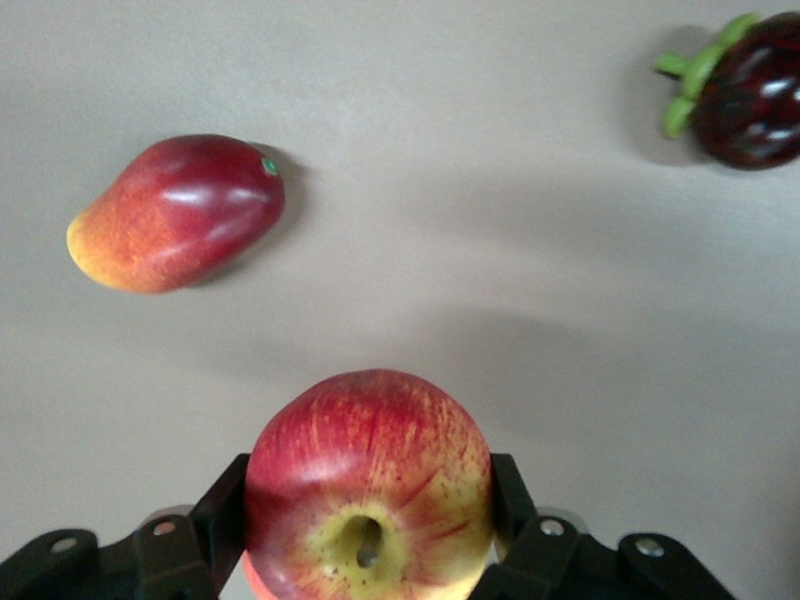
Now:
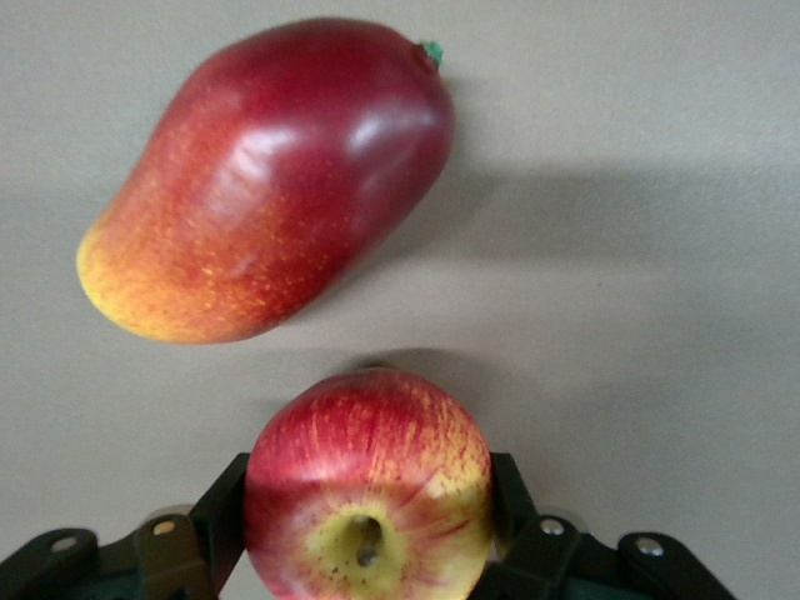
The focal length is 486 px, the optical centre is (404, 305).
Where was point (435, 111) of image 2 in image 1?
[268, 195]
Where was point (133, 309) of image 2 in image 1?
[93, 268]
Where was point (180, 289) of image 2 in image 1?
[119, 264]
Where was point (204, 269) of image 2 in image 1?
[133, 257]
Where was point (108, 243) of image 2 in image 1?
[85, 230]
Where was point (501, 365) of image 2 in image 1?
[317, 337]
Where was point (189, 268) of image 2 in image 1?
[125, 255]
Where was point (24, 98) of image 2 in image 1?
[47, 121]
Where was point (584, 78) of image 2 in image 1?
[379, 179]
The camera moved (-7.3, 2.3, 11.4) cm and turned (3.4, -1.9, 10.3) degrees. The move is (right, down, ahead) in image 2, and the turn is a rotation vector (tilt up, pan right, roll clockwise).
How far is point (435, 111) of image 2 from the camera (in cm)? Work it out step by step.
Same point in image 1: (268, 195)
Lens distortion: small
Corrected for the turn = (268, 195) rotated by (-3.4, 1.9, -10.3) degrees = (272, 250)
Disparity in x = 272 - 435 = -163 px
Pixels from centre = 272 - 404 = -132 px
Depth = (focal length × move right - pixels from centre × move ahead) / disparity = (486 × (-7.3) - (-132) × 11.4) / (-163) = (-3547.8 - (-1504.8)) / (-163) = -2043 / (-163) = 12.5 cm
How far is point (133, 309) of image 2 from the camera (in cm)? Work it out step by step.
Same point in image 1: (93, 268)
Lens distortion: small
Corrected for the turn = (93, 268) rotated by (-3.4, 1.9, -10.3) degrees = (116, 351)
Disparity in y = 351 - 309 = 42 px
Pixels from centre = 351 - 305 = 46 px
Depth = (focal length × move down - pixels from centre × move ahead) / disparity = (486 × 2.3 - 46 × 11.4) / 42 = (1117.8 - 524.4) / 42 = 593.4 / 42 = 14.1 cm
